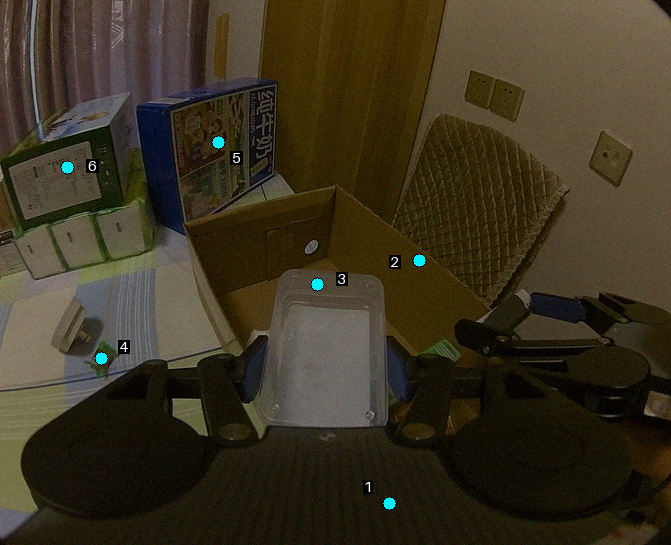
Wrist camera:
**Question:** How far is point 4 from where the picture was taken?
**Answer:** 29.8 cm

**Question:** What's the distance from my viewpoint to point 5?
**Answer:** 48.6 cm

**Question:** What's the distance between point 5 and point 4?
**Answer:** 38.5 cm

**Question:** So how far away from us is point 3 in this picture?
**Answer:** 15.8 cm

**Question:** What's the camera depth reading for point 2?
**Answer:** 33.6 cm

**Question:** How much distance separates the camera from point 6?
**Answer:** 31.2 cm

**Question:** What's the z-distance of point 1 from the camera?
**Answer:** 4.0 cm

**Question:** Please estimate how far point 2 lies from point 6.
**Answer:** 48.7 cm

